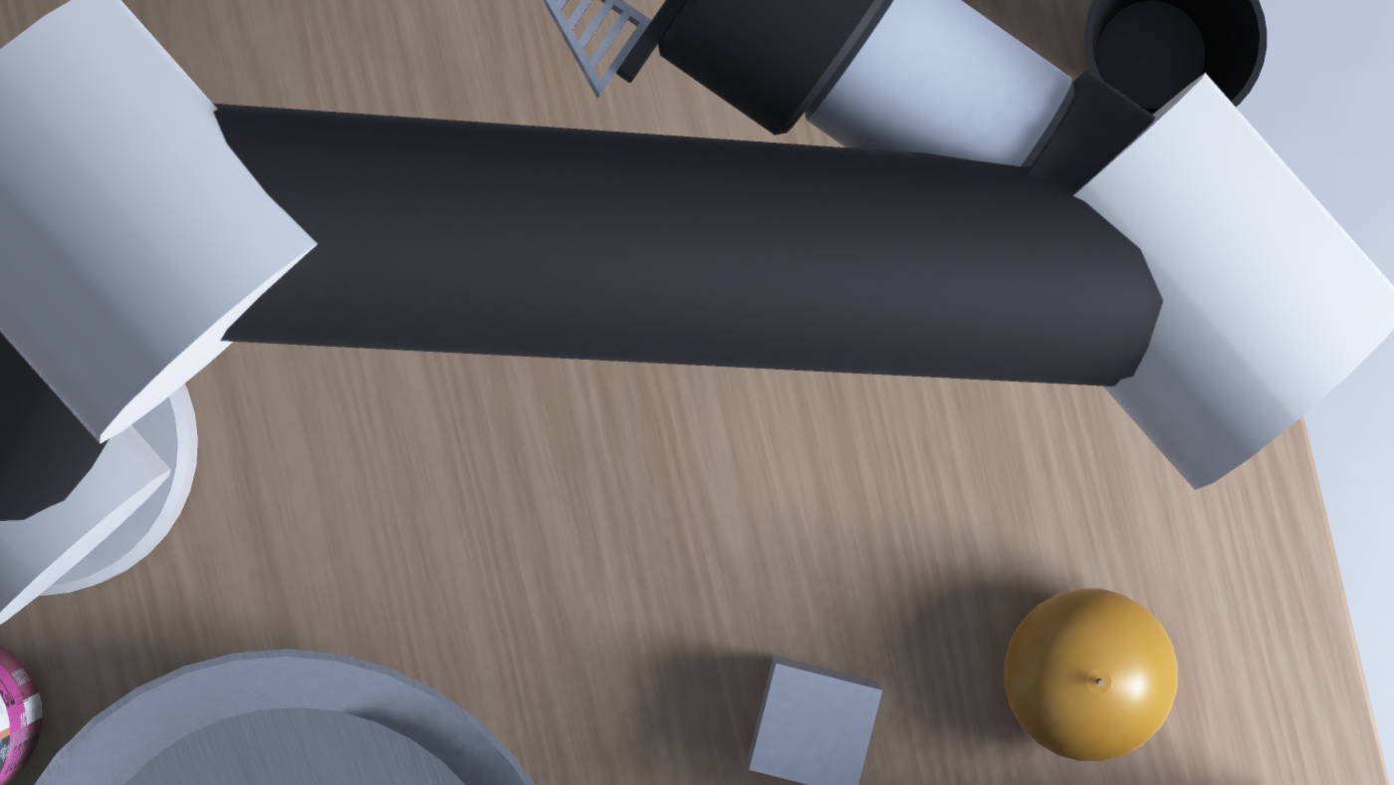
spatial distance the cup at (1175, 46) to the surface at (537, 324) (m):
0.5
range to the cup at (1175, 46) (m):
1.6
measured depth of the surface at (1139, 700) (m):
1.5
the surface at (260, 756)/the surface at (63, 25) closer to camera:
surface at (63, 25)
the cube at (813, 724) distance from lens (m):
1.5
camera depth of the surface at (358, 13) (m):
1.6
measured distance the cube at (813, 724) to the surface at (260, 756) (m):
0.2
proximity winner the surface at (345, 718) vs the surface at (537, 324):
surface at (537, 324)
